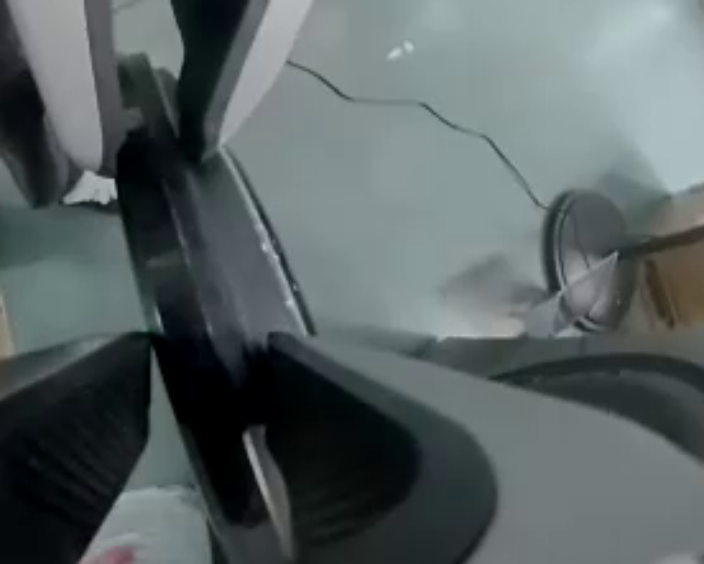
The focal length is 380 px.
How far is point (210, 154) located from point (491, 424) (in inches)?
4.32

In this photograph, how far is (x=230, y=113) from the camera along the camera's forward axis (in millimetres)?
112

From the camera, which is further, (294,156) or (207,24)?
(294,156)

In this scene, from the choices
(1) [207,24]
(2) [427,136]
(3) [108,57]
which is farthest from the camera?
(2) [427,136]

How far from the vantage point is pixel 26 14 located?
4.9 cm

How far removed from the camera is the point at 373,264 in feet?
3.115

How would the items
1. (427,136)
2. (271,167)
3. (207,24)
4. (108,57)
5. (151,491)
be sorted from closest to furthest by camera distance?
(108,57) < (207,24) < (151,491) < (271,167) < (427,136)

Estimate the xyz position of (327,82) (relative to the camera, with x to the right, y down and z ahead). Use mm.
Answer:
(-38, -507, 923)

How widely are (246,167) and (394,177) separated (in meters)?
0.375

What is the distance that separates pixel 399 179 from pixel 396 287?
263 millimetres

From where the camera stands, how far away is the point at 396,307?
0.967 m

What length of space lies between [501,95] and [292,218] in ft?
2.592

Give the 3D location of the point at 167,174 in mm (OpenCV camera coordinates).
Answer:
(-61, -34, 116)

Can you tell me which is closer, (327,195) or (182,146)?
(182,146)

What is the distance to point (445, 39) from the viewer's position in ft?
3.563

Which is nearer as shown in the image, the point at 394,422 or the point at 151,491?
the point at 394,422

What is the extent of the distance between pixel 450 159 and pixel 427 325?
1.417ft

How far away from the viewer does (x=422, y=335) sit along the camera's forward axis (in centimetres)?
98.7

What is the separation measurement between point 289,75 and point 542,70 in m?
0.937

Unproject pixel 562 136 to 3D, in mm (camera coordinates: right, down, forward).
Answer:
(720, -421, 1239)

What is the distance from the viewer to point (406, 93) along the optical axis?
1013 mm

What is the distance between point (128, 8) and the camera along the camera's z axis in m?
0.703

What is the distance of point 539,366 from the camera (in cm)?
62.5
